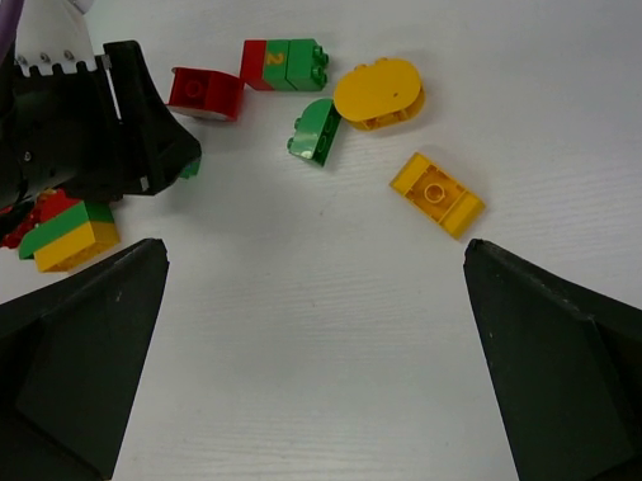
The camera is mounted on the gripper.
Cropping slivers off the image's lower edge, which object is lost sooner, the yellow oval lego at [377, 94] or the flat yellow lego at [438, 196]?
The flat yellow lego.

Would it be wrong to say the flat yellow lego at [438, 196] is in the right half of the picture?
No.

If the image were mistakenly rotated a full 360 degrees, which side of centre would the flat yellow lego at [438, 196] land on, left or right?
Right.

